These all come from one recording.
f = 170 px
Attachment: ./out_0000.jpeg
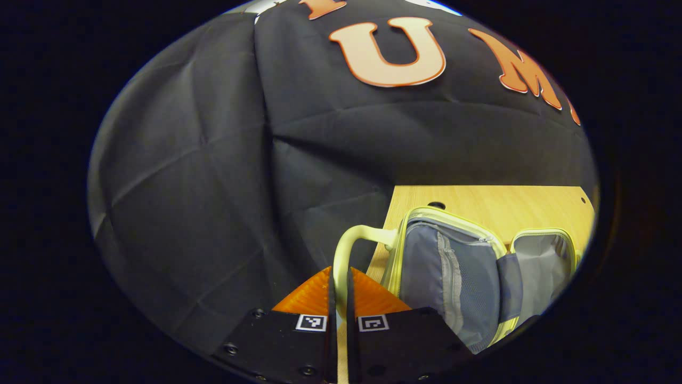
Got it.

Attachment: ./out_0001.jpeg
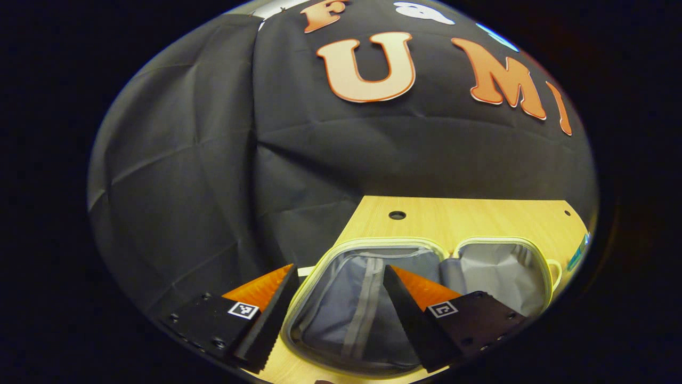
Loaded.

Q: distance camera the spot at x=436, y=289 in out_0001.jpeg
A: 86 mm
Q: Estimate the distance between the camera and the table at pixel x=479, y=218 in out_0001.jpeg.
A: 424 mm
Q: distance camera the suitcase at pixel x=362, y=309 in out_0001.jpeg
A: 204 mm
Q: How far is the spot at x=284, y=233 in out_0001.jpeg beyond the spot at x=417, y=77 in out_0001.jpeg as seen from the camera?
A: 410 mm
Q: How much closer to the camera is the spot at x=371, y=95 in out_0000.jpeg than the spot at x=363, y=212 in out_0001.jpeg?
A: 161 mm
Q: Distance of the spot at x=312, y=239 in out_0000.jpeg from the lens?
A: 747 mm
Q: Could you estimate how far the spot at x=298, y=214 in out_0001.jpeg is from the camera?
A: 742 mm
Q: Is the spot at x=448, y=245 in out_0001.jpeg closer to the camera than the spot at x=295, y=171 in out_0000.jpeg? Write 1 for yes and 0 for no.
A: 1
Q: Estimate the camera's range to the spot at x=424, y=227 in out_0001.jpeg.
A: 454 mm
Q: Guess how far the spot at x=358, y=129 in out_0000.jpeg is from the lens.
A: 516 mm
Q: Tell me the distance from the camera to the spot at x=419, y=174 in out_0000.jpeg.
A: 564 mm
